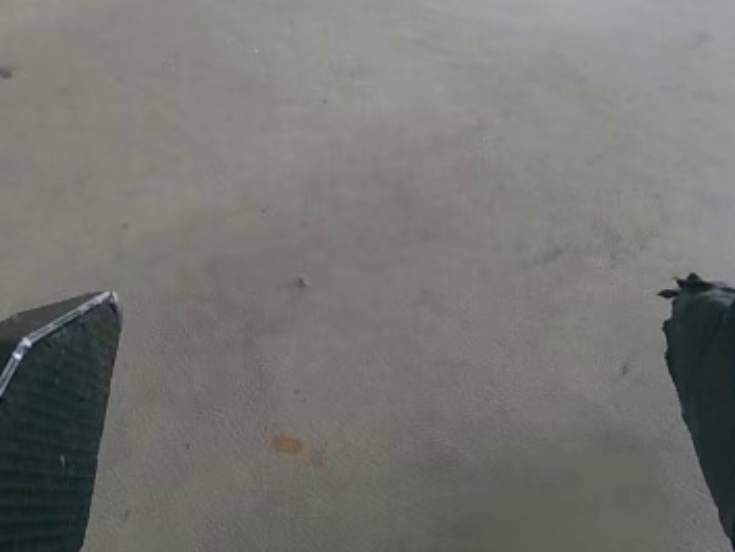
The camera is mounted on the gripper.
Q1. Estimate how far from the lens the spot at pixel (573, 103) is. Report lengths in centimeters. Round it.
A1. 17 centimeters

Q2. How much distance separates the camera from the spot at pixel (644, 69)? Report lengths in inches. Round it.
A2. 7 inches

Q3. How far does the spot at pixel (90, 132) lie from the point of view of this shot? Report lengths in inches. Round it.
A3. 7 inches

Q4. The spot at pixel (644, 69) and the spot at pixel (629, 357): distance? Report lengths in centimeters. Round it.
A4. 8 centimeters

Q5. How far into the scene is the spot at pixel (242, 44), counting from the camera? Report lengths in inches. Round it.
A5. 7 inches

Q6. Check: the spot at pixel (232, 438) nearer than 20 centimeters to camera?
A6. yes

